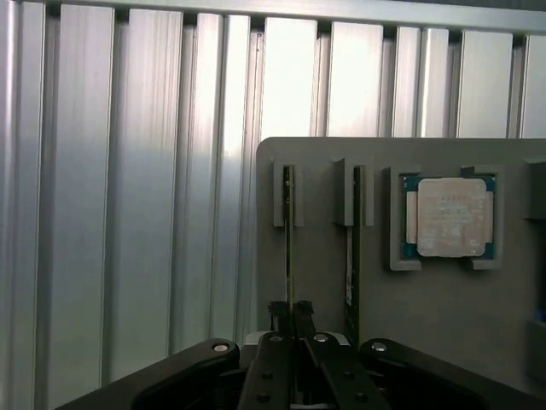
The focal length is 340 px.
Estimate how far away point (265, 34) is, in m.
0.199
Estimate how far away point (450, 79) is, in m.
0.203
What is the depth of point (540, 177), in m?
0.189
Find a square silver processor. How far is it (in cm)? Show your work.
Location: (450, 209)
Edge pixels: (408, 217), (491, 217)
Apparent size = 491 - 408 = 83 px
True size ≈ 4.7 cm
Depth = focal length · true size / apparent size = 340 · 4.7 / 83 = 19.3 cm
